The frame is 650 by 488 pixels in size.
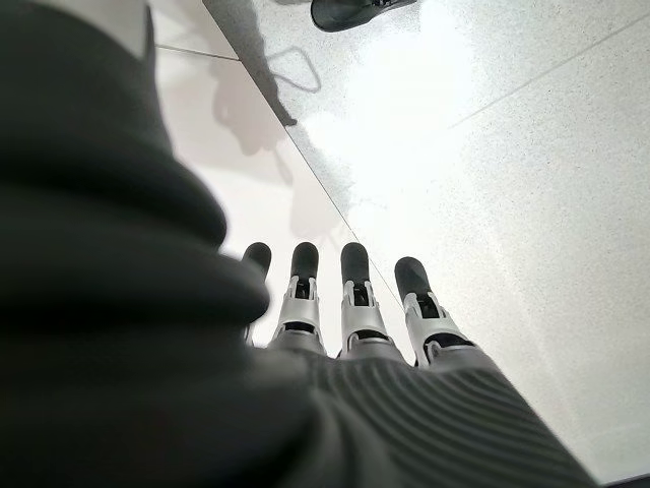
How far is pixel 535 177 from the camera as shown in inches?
22.03

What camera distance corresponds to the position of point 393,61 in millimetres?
512

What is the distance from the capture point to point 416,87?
52.5 centimetres

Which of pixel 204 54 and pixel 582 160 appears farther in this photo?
pixel 582 160

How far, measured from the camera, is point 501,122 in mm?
528

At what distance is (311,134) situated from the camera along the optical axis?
583mm

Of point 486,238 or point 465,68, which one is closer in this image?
point 465,68

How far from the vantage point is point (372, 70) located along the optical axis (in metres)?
0.522

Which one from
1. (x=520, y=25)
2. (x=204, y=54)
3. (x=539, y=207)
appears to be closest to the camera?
(x=204, y=54)

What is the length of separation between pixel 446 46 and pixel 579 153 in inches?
12.03

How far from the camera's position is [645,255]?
58.9 cm

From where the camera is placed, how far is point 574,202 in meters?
0.569

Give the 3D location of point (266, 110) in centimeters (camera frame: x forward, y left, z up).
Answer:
(49.2, 5.3, 22.3)

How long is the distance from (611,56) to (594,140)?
133 mm

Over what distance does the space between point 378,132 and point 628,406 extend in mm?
995

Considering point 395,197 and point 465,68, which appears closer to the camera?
point 465,68

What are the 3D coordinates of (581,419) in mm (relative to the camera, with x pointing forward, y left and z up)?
(816, -783, -477)

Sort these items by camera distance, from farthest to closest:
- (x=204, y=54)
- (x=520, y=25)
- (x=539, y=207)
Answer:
(x=539, y=207) → (x=520, y=25) → (x=204, y=54)

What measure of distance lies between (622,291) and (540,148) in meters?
0.386

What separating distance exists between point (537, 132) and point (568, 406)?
75.1 cm

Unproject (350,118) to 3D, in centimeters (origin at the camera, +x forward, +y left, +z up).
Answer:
(56.1, -9.6, 23.9)

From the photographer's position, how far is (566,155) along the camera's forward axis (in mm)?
534

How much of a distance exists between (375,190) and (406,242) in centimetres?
13.8
